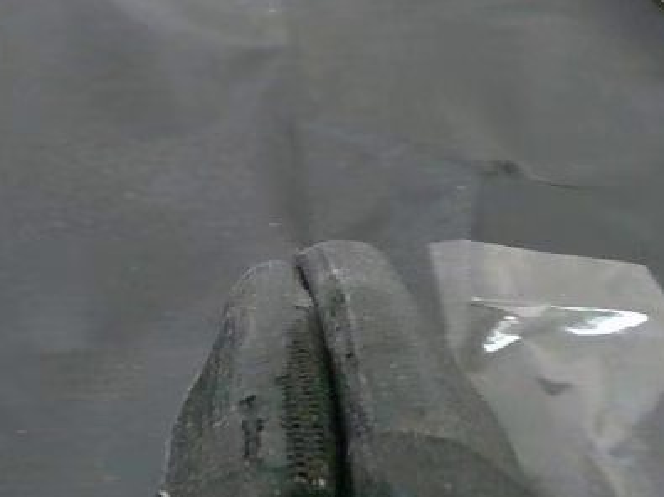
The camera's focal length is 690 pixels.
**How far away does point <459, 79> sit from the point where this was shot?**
Looks like 28.6 cm.

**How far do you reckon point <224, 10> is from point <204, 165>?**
Approximately 11.8 cm.

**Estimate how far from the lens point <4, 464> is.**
It's roughly 16.4 cm from the lens.

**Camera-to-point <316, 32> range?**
Somewhere near 31.2 cm.

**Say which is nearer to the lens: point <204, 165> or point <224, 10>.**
I'd say point <204, 165>.

